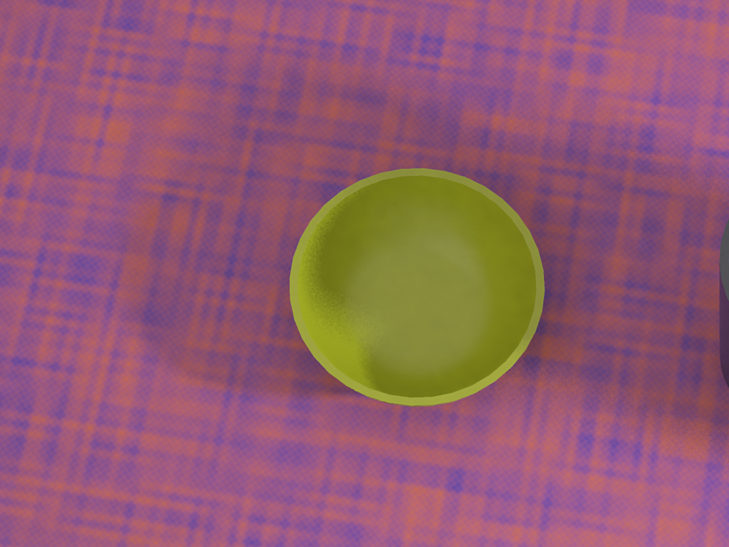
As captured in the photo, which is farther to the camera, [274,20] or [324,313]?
[274,20]

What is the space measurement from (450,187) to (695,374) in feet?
0.377

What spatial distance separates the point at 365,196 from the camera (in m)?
0.917

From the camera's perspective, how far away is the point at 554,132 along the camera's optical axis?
95.4 centimetres

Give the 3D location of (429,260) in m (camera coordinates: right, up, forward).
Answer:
(0.025, 0.005, 0.930)

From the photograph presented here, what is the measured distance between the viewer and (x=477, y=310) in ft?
3.026

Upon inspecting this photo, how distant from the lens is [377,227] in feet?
3.041

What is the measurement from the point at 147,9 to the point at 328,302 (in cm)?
14.8

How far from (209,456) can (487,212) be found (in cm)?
13.7

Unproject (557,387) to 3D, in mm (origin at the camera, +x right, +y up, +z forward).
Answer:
(72, -43, 915)

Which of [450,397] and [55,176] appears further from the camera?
[55,176]

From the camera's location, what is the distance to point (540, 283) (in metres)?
0.897

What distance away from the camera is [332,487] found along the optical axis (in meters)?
0.902

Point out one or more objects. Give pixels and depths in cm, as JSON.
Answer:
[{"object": "bowl", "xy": [416, 287], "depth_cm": 92.6}]

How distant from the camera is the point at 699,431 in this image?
0.908m

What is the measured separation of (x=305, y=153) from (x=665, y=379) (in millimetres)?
164

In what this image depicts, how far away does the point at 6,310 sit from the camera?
929 mm
